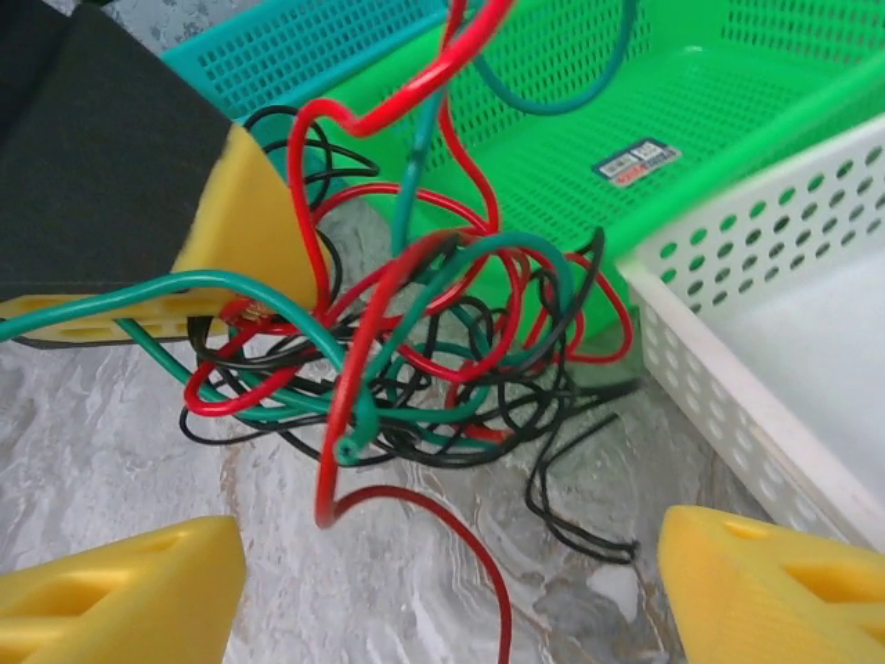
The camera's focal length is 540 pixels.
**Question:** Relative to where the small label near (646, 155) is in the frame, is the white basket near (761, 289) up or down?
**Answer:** Down

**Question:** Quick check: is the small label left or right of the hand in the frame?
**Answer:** Right

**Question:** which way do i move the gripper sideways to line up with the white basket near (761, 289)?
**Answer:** Right

